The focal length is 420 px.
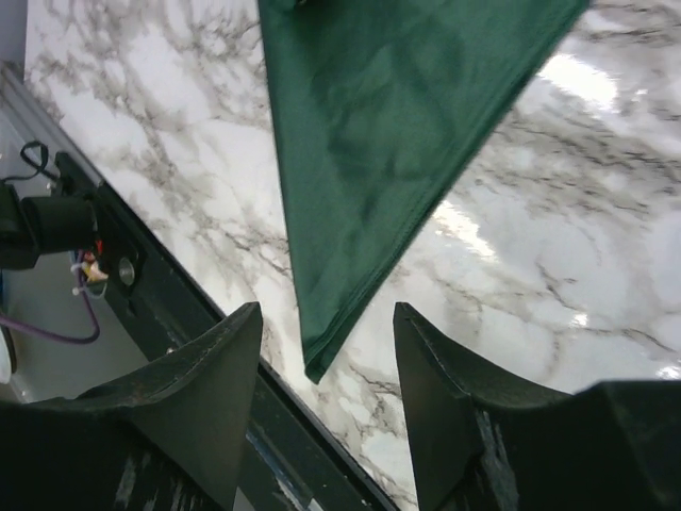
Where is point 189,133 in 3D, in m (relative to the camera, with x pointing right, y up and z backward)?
(-0.131, 0.106, -0.354)

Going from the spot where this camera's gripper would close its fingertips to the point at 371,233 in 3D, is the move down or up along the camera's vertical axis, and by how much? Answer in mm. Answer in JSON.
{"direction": "up", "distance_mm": 35}

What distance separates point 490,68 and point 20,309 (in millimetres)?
806

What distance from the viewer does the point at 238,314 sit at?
13.2cm

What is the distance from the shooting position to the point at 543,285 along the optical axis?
0.21m

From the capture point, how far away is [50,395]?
67.8cm

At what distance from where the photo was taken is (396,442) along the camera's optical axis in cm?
28.2

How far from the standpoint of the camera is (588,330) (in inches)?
7.93

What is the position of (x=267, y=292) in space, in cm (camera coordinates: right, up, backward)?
(-6.0, -2.7, -33.2)

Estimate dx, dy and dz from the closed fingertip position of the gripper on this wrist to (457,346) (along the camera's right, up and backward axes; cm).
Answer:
(3.3, -0.2, 4.9)

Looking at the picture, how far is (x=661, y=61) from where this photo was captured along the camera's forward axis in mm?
169

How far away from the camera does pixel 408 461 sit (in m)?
0.28

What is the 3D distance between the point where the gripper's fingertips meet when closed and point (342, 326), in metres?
0.14

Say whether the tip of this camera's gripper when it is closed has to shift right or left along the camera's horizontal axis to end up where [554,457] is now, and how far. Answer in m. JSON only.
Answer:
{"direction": "right", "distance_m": 0.028}

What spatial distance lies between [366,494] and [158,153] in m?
0.34

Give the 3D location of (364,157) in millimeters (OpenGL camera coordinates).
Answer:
(13, 62, -256)

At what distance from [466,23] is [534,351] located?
0.17 meters

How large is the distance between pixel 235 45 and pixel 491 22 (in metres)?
0.19

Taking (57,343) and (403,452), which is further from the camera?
(57,343)

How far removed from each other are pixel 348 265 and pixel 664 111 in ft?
0.58

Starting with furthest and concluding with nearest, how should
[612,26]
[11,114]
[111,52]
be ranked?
[11,114], [111,52], [612,26]

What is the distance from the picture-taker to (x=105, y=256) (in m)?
0.47

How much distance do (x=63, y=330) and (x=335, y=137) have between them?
0.55 m

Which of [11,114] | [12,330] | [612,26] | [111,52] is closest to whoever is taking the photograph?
[612,26]

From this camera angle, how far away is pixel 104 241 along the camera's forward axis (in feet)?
1.51

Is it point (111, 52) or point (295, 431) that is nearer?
point (295, 431)

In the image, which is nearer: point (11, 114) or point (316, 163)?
point (316, 163)
